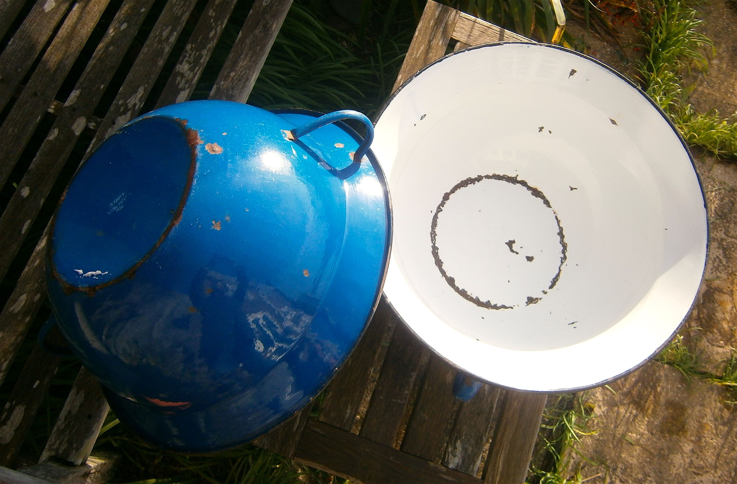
### At what distance from the camera does the overturned blue pan appear?
21.3 in

### Tell me which of the surface at (123, 334) and the blue metal handle at (339, 118) is more distant from the lens.
The blue metal handle at (339, 118)

### What's the distance to the surface at (138, 242) from the camera position?
21.1 in

### In this picture, how far from the camera is the surface at (155, 266)?
20.8 in

